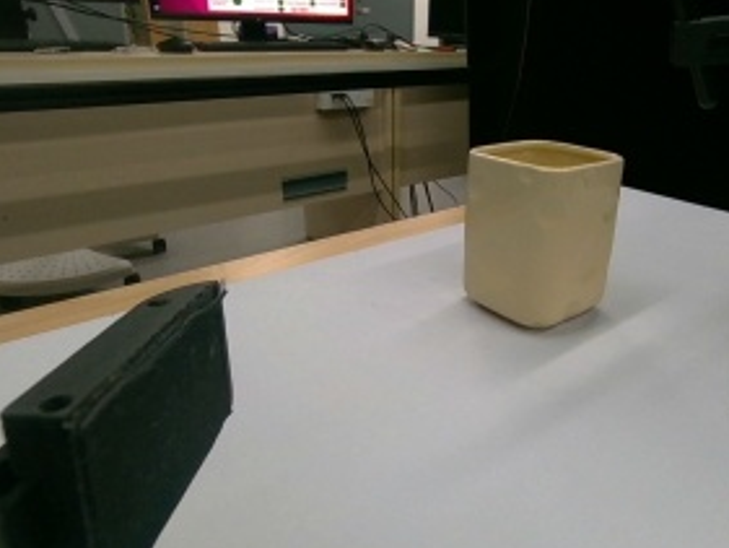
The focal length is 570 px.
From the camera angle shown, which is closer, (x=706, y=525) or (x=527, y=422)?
(x=706, y=525)

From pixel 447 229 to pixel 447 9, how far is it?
1626mm

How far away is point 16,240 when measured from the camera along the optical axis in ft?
4.301

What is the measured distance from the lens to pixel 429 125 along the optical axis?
174.8cm

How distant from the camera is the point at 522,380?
0.315 m

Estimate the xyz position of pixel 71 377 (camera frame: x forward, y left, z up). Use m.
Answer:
(0.068, 0.033, -0.012)

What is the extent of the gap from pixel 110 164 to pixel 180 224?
0.734ft

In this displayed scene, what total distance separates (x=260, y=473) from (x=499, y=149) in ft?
0.854

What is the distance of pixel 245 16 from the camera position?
171.3 cm

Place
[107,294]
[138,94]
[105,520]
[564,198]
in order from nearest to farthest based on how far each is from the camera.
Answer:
[105,520] → [564,198] → [107,294] → [138,94]

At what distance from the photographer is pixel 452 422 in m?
0.283

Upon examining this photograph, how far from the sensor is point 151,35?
1.764 meters

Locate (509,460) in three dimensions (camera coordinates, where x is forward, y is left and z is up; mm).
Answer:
(256, -68, -87)

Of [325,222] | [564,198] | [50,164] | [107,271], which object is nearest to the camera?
[564,198]

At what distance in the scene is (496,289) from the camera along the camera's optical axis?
0.370 meters

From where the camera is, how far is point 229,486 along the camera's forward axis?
0.824ft

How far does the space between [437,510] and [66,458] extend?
0.646 ft

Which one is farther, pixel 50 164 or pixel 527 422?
pixel 50 164

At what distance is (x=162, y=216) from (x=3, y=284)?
0.613 meters

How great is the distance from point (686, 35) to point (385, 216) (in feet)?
4.964

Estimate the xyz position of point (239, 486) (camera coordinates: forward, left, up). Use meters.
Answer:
(0.251, 0.053, -0.092)

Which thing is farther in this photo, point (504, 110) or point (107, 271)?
point (107, 271)

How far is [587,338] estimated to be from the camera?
35.4 centimetres
